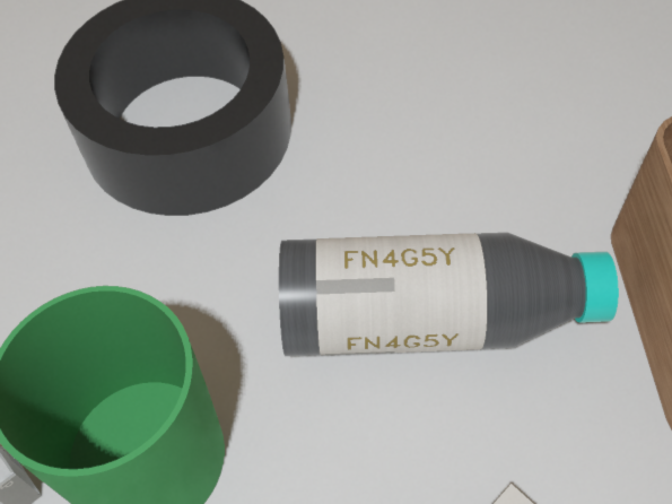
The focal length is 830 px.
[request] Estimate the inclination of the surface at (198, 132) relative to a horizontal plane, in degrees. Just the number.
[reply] 0
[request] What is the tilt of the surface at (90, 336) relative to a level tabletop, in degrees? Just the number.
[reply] 89
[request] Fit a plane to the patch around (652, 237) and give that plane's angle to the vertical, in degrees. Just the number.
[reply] 0
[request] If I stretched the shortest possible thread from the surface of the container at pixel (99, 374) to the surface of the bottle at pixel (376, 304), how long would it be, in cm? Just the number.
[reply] 3.4
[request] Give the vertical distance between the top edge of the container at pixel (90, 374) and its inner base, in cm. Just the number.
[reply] 7.8
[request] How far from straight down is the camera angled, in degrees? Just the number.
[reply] 31
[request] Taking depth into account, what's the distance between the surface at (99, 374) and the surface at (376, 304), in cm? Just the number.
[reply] 11.4
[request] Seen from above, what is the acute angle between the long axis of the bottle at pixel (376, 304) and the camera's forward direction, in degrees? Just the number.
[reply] 88
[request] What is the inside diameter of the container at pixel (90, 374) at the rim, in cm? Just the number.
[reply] 6.2
